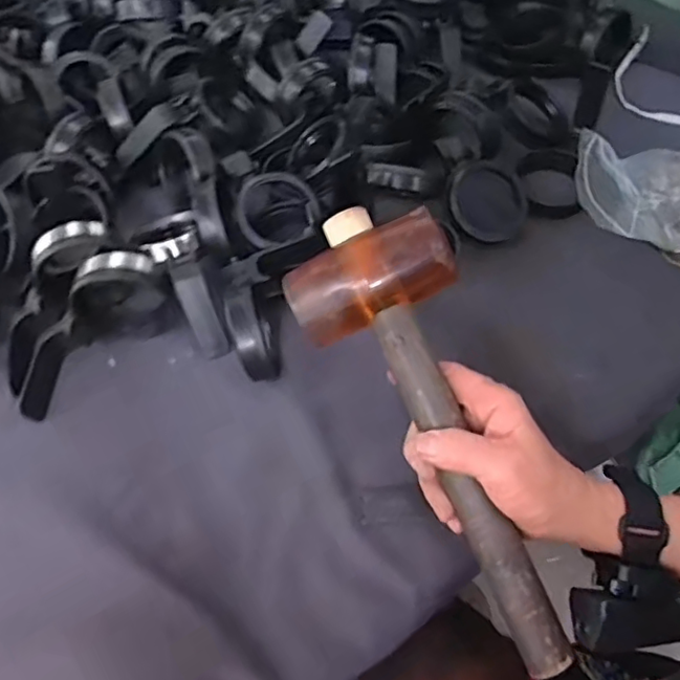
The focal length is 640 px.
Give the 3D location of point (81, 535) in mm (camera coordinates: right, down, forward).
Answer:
(-167, 127, 440)

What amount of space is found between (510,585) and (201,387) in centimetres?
25.9

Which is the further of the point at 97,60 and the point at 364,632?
the point at 97,60

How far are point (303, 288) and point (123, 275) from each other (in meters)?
0.172

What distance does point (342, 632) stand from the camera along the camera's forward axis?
1.274 feet

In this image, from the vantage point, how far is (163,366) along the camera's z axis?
1.658 ft

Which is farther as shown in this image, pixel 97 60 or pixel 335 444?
pixel 97 60

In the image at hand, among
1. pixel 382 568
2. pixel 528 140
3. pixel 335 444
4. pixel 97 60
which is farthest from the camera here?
pixel 97 60

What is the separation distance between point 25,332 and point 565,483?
40.3cm

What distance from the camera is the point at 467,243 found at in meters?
0.529

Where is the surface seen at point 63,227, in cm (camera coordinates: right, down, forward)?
(-21.0, -8.6, 51.0)

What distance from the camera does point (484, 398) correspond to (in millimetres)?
381

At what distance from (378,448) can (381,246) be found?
150 mm

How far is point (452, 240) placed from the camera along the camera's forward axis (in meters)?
0.515

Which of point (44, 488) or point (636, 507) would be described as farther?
point (44, 488)

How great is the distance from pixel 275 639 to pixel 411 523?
10.5cm

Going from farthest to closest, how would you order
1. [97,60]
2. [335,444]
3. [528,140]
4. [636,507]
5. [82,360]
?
[97,60] > [528,140] > [82,360] > [335,444] > [636,507]

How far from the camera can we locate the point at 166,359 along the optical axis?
50.6 cm

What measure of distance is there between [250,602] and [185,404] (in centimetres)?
15.2

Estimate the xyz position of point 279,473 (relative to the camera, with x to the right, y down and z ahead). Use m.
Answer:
(-0.040, 0.090, 0.444)

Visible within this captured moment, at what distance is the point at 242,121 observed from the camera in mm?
640

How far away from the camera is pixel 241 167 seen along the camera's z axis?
0.533 meters

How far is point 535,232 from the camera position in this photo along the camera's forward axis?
1.707 feet
